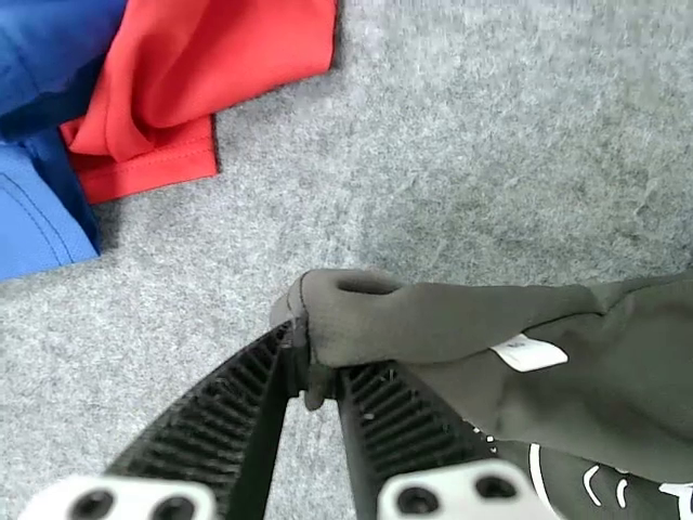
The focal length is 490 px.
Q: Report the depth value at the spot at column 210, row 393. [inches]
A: 3.9
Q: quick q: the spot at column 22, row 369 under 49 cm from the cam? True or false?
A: true
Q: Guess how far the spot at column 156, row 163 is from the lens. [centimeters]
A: 22.4
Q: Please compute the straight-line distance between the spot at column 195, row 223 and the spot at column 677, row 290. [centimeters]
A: 20.7
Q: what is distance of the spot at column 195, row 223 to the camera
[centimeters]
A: 23.1
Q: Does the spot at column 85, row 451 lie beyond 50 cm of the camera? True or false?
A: false
